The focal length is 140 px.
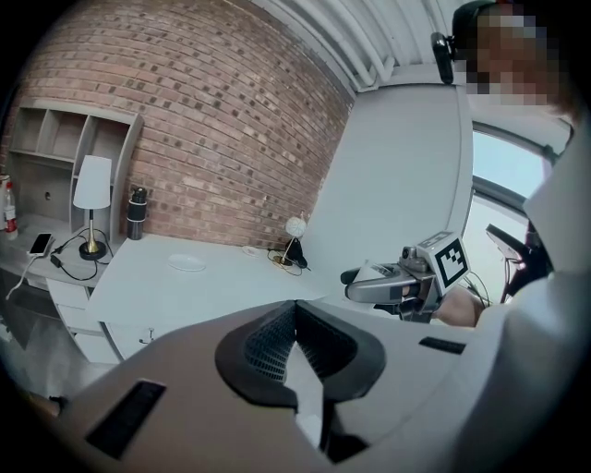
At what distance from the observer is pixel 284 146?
0.92 m

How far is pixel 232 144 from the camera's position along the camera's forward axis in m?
0.71

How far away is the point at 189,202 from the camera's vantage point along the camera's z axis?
690 mm

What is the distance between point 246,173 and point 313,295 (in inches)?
34.07

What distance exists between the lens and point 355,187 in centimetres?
111.4

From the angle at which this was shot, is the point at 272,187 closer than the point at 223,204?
No

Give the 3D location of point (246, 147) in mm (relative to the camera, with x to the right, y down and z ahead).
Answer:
(-298, -542, 770)

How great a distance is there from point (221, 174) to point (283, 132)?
529 mm

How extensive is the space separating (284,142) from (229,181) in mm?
491

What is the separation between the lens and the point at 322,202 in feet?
4.26

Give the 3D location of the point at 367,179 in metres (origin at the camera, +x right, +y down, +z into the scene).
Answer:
(0.623, -0.453, 1.047)

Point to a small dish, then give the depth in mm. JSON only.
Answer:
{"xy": [187, 262], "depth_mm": 556}

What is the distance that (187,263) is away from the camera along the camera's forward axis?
1.802ft

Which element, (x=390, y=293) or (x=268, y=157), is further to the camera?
(x=268, y=157)

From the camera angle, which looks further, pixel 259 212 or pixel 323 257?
pixel 323 257

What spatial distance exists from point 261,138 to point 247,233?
672mm

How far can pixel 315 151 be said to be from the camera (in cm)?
110.9

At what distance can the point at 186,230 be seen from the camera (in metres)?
0.73
